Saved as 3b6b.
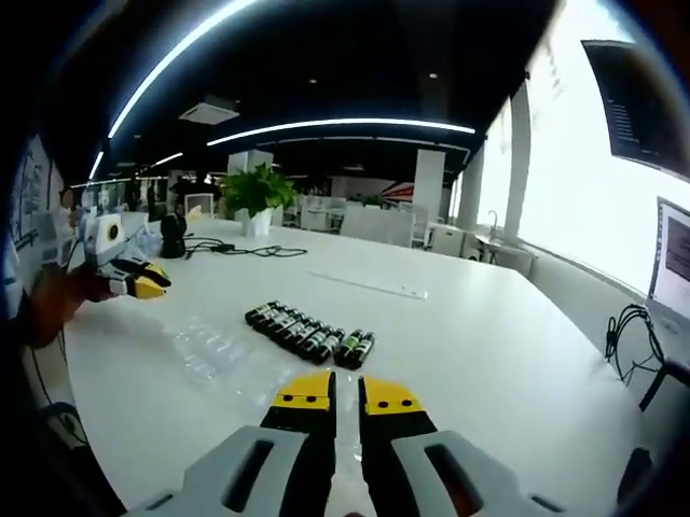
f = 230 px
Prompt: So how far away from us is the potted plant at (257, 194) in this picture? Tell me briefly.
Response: It's roughly 85.9cm from the lens.

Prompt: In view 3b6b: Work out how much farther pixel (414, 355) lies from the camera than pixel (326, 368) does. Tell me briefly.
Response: Close to 3.8cm.

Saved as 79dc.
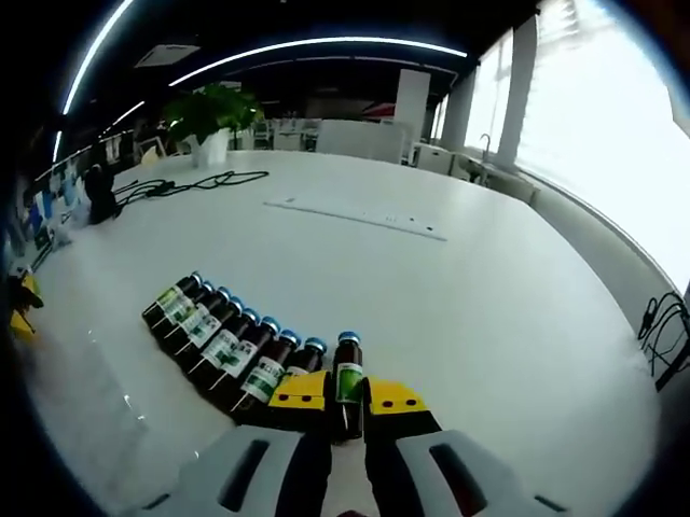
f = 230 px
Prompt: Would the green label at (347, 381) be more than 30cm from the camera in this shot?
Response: nope

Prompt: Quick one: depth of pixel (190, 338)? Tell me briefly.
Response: Depth: 11.8cm.

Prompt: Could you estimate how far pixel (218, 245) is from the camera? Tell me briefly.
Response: 24.1cm.

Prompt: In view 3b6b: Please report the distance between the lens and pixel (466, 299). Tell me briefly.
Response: Approximately 50.9cm.

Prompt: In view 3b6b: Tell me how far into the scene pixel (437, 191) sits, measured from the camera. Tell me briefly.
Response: Looks like 481.3cm.

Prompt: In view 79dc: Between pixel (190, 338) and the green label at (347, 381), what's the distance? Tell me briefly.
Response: They're about 10.7cm apart.

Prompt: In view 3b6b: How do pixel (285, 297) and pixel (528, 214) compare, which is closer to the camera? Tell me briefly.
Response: Pixel (285, 297) is closer to the camera.

